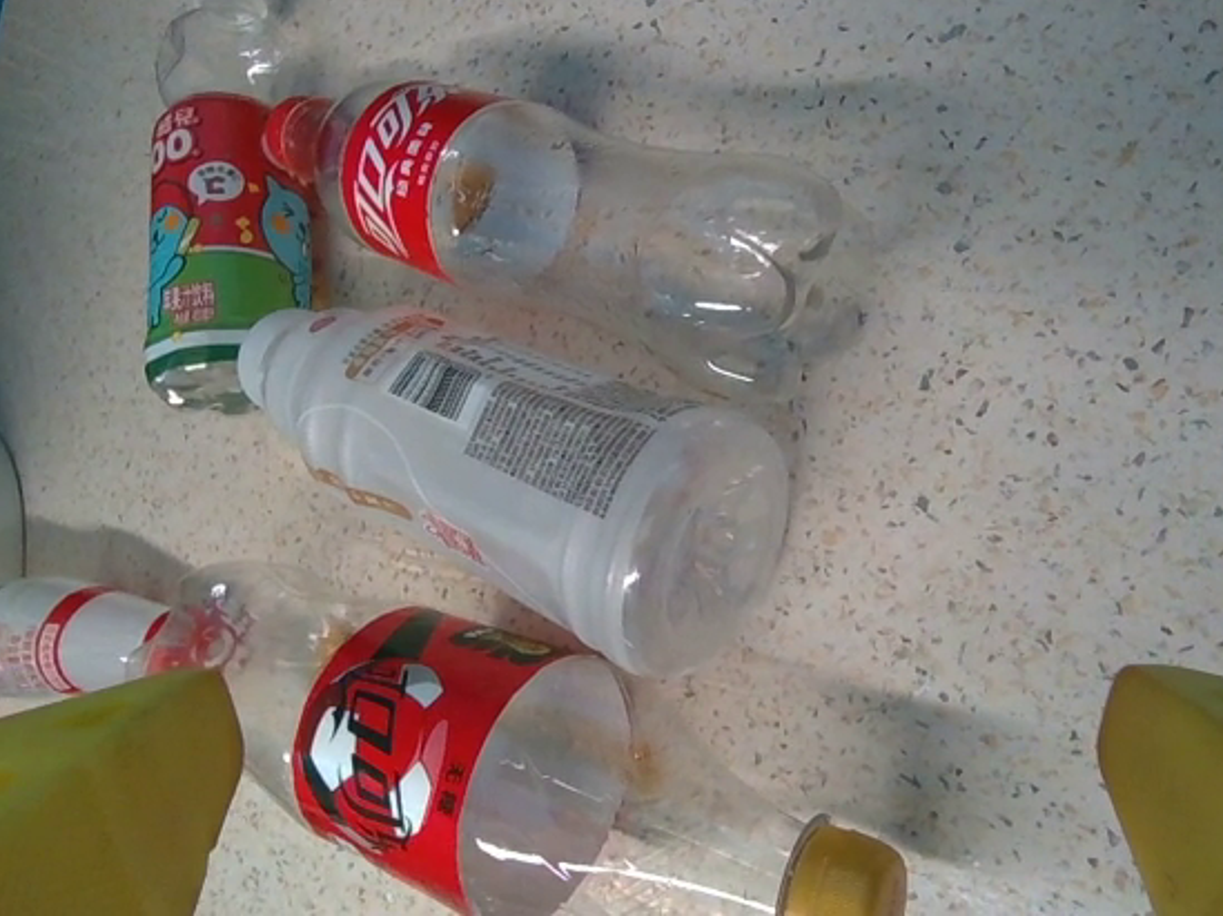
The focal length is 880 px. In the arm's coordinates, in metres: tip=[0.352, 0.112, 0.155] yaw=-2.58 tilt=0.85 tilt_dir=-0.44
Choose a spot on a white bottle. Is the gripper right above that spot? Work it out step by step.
White bottle: pixel (517, 473)
Going straight down, the gripper lands at: (976, 642)
Offset right in the picture ≈ -0.090 m
Offset up in the picture ≈ 0.041 m
Picture right, in the arm's axes = (cos(yaw), sin(yaw)) = (cos(-2.58), sin(-2.58)) = (-0.846, -0.533)
Picture up, in the arm's axes = (-sin(yaw), cos(yaw)) = (0.533, -0.846)
Move = offset right · picture right + offset up · picture up = -0.090 · (-0.846, -0.533) + 0.041 · (0.533, -0.846) = (0.098, 0.013) m
New position = tip + move = (0.352, 0.112) + (0.098, 0.013) = (0.450, 0.125) m
Distance to move = √(0.098² + 0.013²) = 0.099 m
Lined up (within 0.02 m)? 0.099 ≥ 0.02, so no
